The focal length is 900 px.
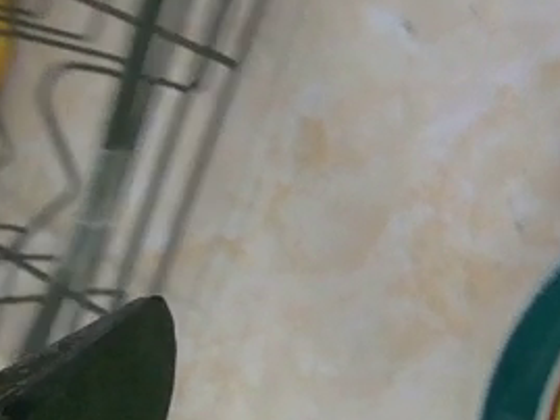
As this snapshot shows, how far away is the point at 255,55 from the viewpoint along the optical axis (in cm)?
36.0

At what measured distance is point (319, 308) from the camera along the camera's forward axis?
1.125 ft

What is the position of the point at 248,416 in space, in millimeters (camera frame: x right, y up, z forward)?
(-11, -80, 359)

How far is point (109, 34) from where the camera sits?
40.1cm

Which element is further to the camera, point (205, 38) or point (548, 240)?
point (205, 38)

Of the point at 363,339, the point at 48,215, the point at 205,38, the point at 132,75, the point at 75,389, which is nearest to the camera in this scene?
the point at 75,389

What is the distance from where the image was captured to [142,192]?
1.278ft

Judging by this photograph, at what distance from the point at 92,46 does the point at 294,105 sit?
0.105m

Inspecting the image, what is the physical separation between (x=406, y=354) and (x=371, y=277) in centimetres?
3.1

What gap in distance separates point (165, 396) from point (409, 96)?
0.199 m

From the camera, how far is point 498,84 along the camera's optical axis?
30.4cm

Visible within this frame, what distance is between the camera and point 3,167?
0.433 metres

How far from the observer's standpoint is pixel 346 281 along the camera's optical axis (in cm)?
33.6

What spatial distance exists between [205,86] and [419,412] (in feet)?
0.508

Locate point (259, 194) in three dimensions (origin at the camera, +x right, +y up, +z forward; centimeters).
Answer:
(-0.7, 0.6, 35.9)

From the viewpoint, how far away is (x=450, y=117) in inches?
12.37

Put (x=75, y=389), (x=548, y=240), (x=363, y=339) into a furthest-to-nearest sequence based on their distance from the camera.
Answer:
1. (x=363, y=339)
2. (x=548, y=240)
3. (x=75, y=389)

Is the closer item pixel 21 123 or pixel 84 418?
pixel 84 418

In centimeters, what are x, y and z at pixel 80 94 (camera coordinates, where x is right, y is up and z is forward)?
(-8.3, 5.0, 40.9)

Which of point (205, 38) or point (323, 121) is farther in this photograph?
point (205, 38)

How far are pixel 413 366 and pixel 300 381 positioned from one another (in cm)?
4.8

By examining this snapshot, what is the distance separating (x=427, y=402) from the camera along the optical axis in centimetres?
31.8

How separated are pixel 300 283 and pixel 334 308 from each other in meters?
0.017
